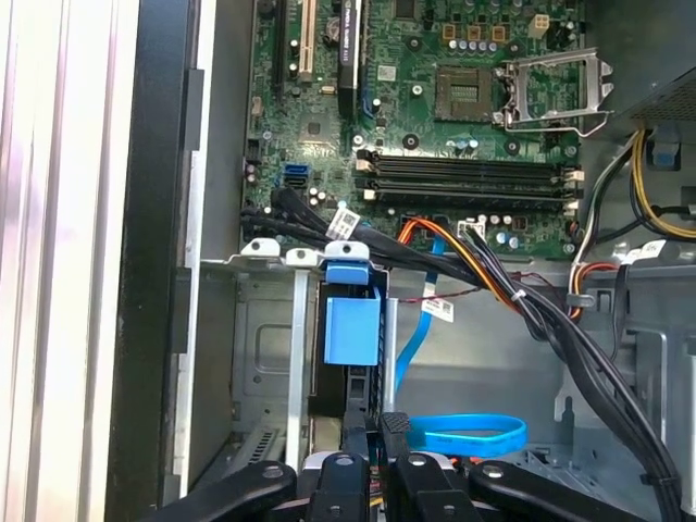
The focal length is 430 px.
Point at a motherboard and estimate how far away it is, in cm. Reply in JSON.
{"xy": [381, 98], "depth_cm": 31.8}
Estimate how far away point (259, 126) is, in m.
0.316
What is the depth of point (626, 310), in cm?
25.6
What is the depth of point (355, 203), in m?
0.312
